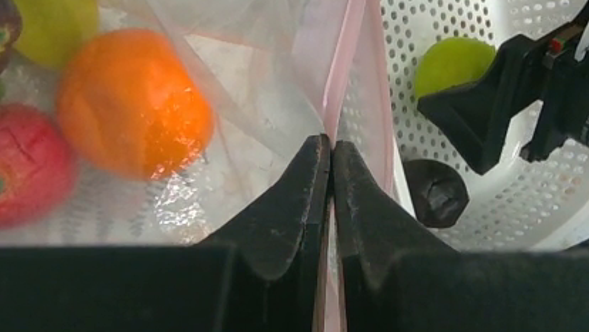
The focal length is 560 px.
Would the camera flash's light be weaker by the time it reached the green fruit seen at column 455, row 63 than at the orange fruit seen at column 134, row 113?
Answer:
yes
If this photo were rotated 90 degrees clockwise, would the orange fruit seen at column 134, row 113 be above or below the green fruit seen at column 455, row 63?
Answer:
above
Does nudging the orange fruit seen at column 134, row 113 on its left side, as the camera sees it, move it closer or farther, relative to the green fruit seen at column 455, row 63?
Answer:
closer
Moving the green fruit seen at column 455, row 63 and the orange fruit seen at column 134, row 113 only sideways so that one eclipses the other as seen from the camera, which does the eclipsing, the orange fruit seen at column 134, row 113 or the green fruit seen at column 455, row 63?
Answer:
the orange fruit
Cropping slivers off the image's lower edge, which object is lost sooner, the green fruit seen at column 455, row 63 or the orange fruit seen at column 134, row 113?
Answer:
the orange fruit
